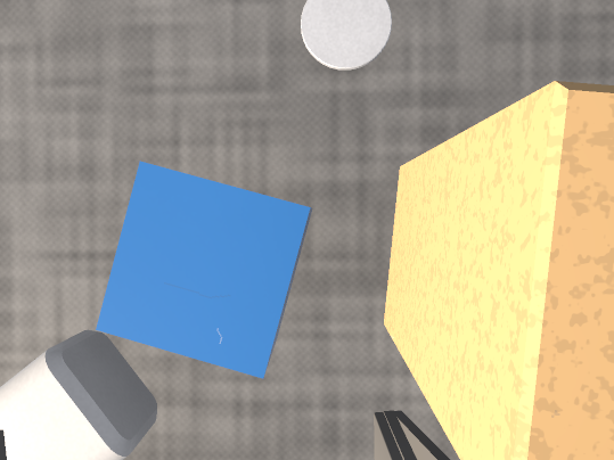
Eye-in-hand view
- how far left-right is the coin relative to the hand
- 3.1 cm right
- Which way should you move, and how far in each direction, so you point directly at the cube at (203, 269)?
- 0.2 cm right / 2.9 cm up
- What left/right and up/down correction puts the point at (221, 446) dead ahead of the jaws?
- 0.2 cm right / 2.0 cm down
- how far to the point at (399, 237) from gripper tips in each direction
- 4.1 cm right / 3.2 cm up / 2.7 cm forward
- Determine if the end effector, advanced 8 cm along its pointing direction, would still be short of the coin.
- no
- What's the z-distance of the cube at (203, 269) from the camera?
- 10.6 cm
- The charger right of the gripper?
- no
- What's the remaining forward stroke to the charger?
- 1.2 cm
